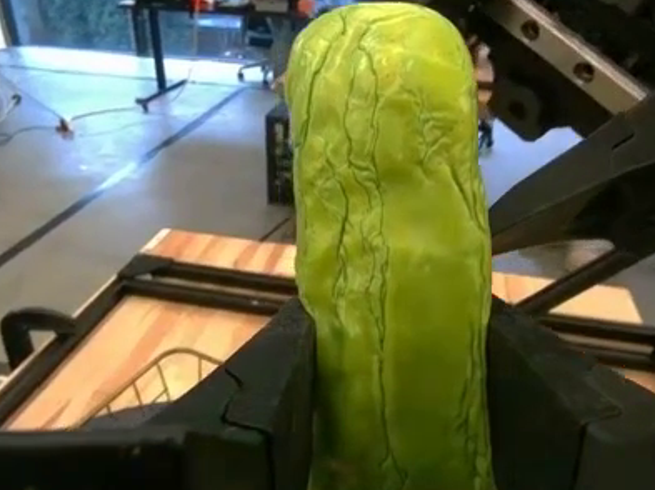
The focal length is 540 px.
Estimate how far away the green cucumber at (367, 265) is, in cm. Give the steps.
True span ≈ 3.5 cm
Edges: (296, 269), (491, 260)
Apparent span = sqrt((491 - 296)^2 + (269 - 260)^2) = 195 px
Distance from the camera = focal length * true span / apparent span = 540 * 3.5 / 195 = 9.7 cm
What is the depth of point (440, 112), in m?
0.093
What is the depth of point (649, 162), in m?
0.125
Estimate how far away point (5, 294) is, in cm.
217.3
